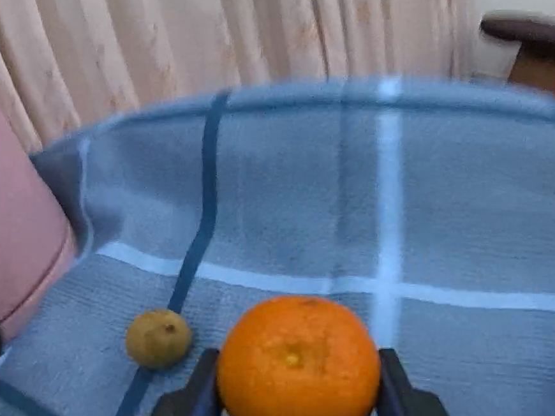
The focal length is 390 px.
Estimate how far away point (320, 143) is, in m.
0.20
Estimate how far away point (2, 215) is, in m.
0.18
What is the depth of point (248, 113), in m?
0.21
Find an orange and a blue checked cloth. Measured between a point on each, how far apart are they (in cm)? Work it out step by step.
Orange: at (298, 374), depth: about 9.2 cm
Blue checked cloth: at (466, 221), depth: about 17.6 cm
Difference across the image: about 9.5 cm
Depth difference = 17.6 - 9.2 = 8.4 cm
Straight-line distance = sqrt(difference across the image^2 + depth difference^2) = sqrt(9.5^2 + 8.4^2) = 12.7 cm
